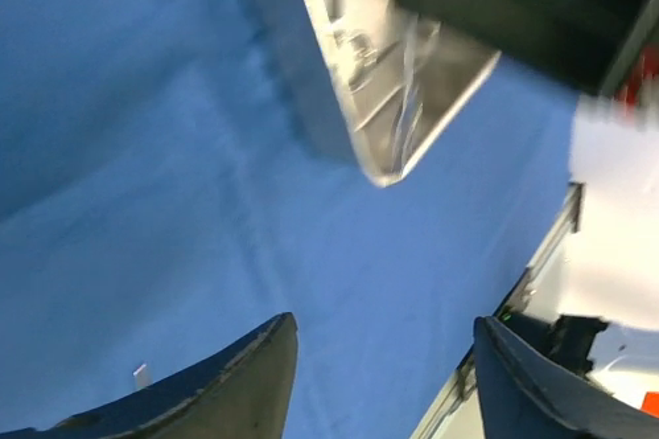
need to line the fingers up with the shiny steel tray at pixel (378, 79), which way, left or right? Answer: The shiny steel tray at pixel (378, 79)? left.
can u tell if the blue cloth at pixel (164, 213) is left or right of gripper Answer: Left!
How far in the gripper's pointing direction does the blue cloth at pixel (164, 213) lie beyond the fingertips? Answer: 70 millimeters forward.
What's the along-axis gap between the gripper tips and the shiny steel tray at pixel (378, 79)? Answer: 202 millimeters forward.
